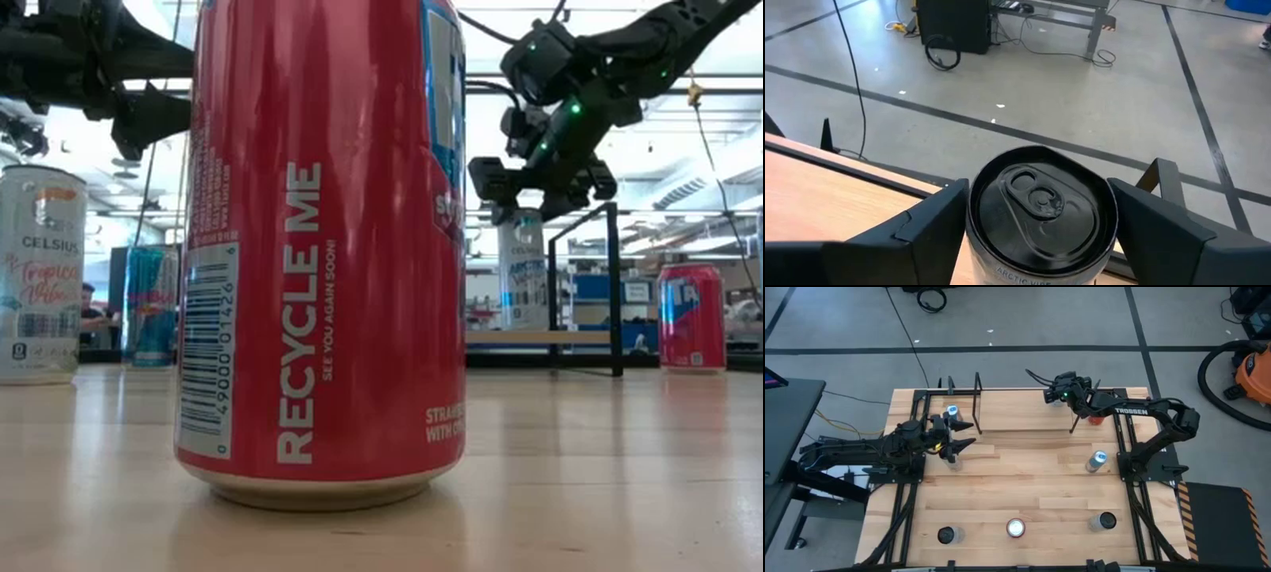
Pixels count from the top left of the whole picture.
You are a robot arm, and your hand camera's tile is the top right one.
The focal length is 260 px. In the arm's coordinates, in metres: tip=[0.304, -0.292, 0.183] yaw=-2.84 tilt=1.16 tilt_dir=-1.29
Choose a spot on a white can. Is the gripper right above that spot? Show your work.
White can: pixel (1041, 197)
Where the gripper would land: (1041, 187)
Gap right in the image: about -0.001 m
Gap up in the image: about -0.011 m
Image right, in the arm's axes = (cos(yaw), sin(yaw)) = (cos(-2.84), sin(-2.84)) = (-0.955, -0.297)
Image up, in the arm's axes = (-sin(yaw), cos(yaw)) = (0.297, -0.955)
Move = gap right * image right + gap up * image up = -0.001 * (-0.955, -0.297) + (-0.011) * (0.297, -0.955) = (-0.002, 0.011) m
New position = tip + move = (0.304, -0.292) + (-0.002, 0.011) = (0.302, -0.281) m
Distance to move = sqrt((-0.002)^2 + 0.011^2) = 0.011 m
Lined up (within 0.02 m)? 0.011 < 0.02, so yes
